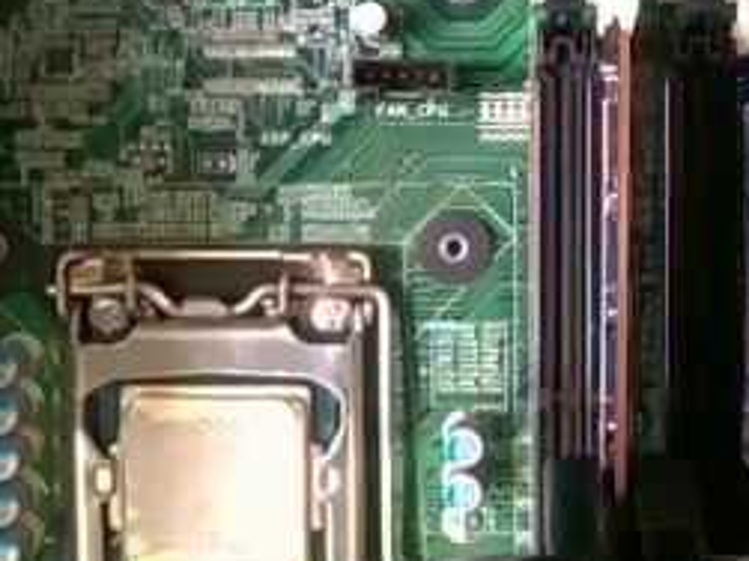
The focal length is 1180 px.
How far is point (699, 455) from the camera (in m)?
0.175
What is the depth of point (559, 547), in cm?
13.6
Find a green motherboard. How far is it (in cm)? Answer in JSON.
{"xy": [49, 305], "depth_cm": 19.0}
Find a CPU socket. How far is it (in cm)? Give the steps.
Position in the image: (228, 365)
Opposite edges: (74, 456), (363, 440)
Size in pixels = √((363 - 74)² + (456 - 440)²) = 289 px
True size ≈ 4.6 cm
Distance from the camera = focal length × true size / size in pixels = 1180 × 4.6 / 289 = 18.8 cm
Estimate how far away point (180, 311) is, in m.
0.188
